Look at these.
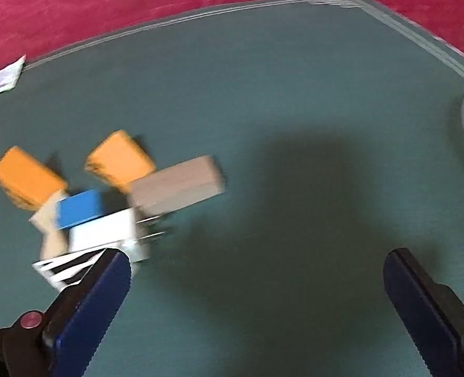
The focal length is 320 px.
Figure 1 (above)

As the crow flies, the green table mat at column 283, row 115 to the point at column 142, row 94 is 6 inches.
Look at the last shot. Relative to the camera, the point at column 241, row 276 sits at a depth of 7 inches.
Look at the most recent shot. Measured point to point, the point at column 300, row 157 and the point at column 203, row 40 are 10 inches apart.
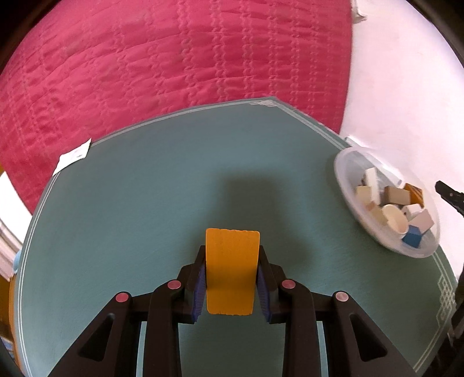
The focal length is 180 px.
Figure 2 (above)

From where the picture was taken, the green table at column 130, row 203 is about 9 inches away.
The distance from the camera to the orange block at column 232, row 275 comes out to 4 inches.
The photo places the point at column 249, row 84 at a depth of 21 inches.
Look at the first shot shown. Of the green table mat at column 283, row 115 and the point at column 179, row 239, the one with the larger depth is the green table mat at column 283, row 115.
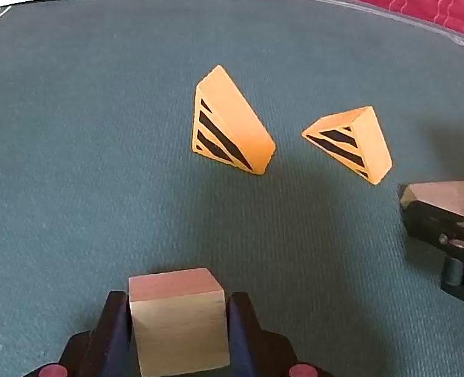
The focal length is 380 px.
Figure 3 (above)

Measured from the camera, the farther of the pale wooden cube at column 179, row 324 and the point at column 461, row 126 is the point at column 461, row 126.
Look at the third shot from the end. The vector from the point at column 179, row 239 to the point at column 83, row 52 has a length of 16 inches.
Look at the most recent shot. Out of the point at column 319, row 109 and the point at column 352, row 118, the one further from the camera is the point at column 319, row 109.
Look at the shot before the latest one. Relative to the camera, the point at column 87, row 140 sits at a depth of 17 inches.
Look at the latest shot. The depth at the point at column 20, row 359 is 5 inches.
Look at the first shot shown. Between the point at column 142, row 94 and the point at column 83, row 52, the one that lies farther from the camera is the point at column 83, row 52.
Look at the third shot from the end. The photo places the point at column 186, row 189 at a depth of 8 inches.
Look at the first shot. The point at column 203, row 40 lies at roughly 16 inches from the camera.
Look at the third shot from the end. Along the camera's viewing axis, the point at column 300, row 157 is 9 inches out.
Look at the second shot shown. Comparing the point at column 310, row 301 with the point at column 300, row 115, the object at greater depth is the point at column 300, row 115.
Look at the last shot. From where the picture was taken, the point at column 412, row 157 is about 10 inches away.
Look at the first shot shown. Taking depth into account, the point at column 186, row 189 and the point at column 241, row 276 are 3 inches apart.
